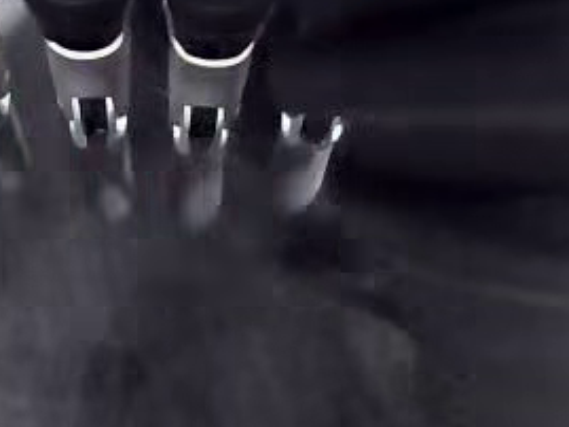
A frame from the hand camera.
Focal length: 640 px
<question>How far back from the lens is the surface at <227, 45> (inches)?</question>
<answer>Estimated at 5.0 in.</answer>
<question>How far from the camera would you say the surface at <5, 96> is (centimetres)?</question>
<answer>I'd say 15.7 cm.</answer>
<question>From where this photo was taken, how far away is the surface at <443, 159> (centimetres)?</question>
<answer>5.7 cm from the camera.</answer>
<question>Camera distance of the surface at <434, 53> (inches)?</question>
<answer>Somewhere near 2.2 in.</answer>
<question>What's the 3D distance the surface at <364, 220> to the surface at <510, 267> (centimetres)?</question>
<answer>About 1.4 cm.</answer>
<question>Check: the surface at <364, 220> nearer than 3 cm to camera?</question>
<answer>No</answer>
